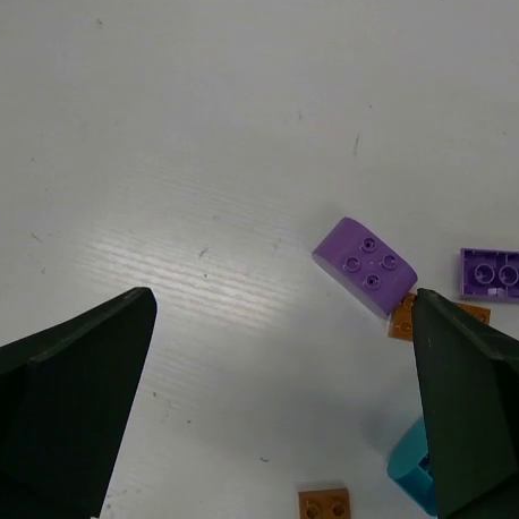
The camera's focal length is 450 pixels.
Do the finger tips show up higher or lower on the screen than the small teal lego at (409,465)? Higher.
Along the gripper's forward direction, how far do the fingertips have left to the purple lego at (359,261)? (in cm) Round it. About 8 centimeters.
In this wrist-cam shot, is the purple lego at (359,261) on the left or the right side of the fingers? Right.
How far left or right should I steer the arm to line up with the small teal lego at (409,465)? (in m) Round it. 0.07 meters to the right.
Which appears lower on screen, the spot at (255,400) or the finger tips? The spot at (255,400).
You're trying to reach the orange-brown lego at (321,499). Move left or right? Right.
